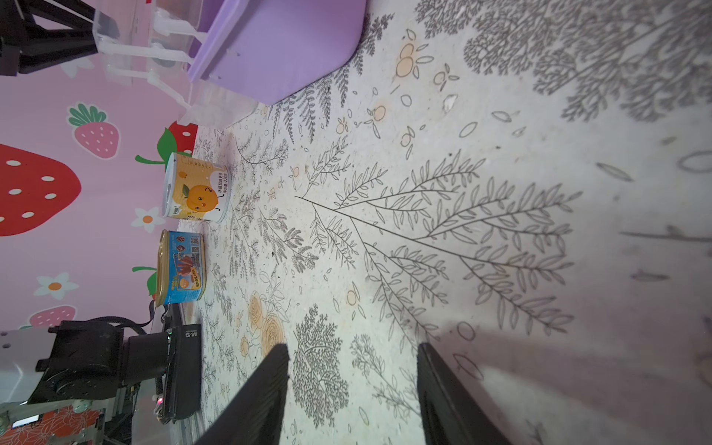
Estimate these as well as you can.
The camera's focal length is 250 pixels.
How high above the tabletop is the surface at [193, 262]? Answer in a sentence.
Its height is 1.6 centimetres.
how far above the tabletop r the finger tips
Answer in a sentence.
The tips are 3.0 centimetres up.
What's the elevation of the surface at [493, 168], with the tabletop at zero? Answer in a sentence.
It's 0.0 centimetres up.
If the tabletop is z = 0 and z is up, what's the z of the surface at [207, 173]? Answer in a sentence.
Its height is 2.9 centimetres.
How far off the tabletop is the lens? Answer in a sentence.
The camera is at 9.9 centimetres.
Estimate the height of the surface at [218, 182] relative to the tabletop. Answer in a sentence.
It's 1.6 centimetres up.
